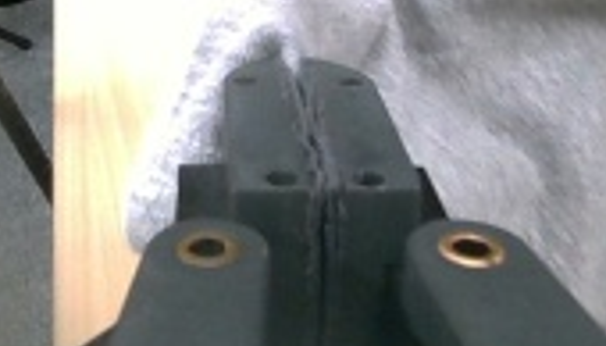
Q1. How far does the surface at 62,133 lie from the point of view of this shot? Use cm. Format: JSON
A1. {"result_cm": 33.8}

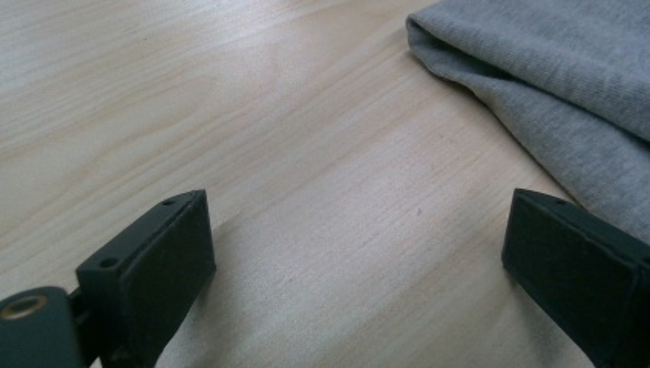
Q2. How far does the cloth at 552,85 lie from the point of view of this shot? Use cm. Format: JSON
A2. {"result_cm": 10.5}

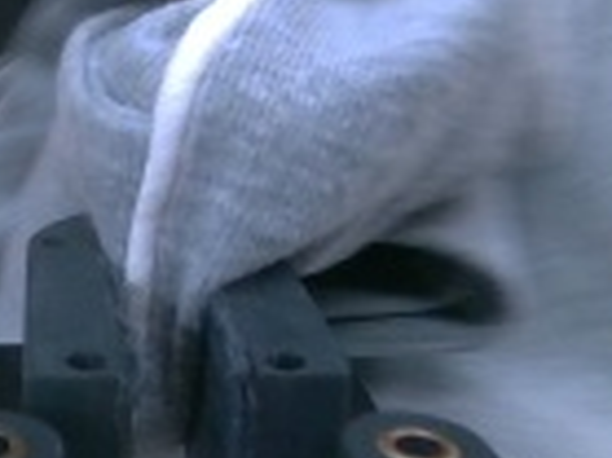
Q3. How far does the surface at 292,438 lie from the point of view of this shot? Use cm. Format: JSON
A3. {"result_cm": 7.9}

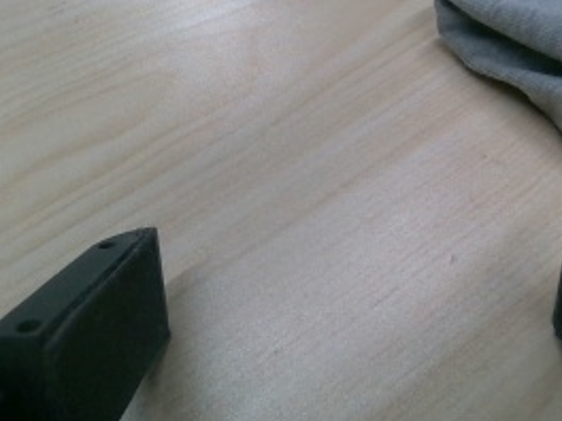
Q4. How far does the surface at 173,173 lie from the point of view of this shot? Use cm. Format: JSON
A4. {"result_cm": 12.4}

